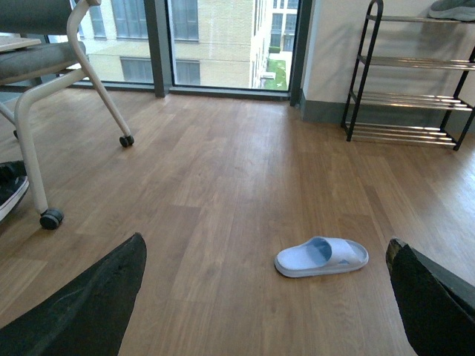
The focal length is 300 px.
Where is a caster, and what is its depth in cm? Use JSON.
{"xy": [52, 218], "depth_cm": 83.0}
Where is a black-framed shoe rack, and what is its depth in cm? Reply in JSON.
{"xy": [438, 136], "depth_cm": 142.9}
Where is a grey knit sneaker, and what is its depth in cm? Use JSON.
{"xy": [450, 11], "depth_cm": 121.0}
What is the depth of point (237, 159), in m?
1.225
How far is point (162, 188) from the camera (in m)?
1.033
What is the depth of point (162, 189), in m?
1.029
